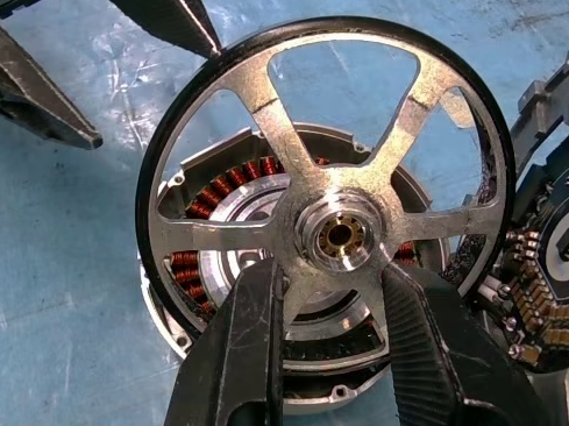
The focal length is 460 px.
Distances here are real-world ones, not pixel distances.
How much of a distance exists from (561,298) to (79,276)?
0.152 metres

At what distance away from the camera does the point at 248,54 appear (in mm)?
90

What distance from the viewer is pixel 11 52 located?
4.30 inches

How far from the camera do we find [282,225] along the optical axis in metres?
0.098

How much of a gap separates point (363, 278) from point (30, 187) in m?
0.148

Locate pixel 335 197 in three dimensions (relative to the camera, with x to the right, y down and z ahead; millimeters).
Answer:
(11, -3, 96)

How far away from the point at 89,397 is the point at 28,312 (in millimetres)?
38

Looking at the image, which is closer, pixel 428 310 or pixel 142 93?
pixel 428 310

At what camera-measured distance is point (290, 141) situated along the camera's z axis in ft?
0.317

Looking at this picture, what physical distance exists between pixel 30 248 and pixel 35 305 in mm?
24

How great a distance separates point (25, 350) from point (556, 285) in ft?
0.520

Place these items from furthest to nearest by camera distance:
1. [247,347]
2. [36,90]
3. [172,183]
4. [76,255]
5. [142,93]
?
[142,93], [76,255], [172,183], [36,90], [247,347]

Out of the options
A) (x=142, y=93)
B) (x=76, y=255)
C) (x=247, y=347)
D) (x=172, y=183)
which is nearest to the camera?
(x=247, y=347)

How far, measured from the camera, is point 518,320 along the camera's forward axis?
3.95 inches

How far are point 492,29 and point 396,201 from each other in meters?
0.206

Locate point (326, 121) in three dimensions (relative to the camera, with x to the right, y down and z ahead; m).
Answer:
(0.019, -0.041, 0.211)

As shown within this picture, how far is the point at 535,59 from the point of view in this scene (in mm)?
243

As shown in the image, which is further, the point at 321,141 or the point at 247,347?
the point at 321,141

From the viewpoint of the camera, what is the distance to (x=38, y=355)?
152 mm

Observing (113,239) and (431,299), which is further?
(113,239)

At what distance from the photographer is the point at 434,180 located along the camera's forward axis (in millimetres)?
196

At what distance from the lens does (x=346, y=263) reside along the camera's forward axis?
0.326ft

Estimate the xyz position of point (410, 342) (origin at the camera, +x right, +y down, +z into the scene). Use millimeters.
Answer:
(22, 22, 78)
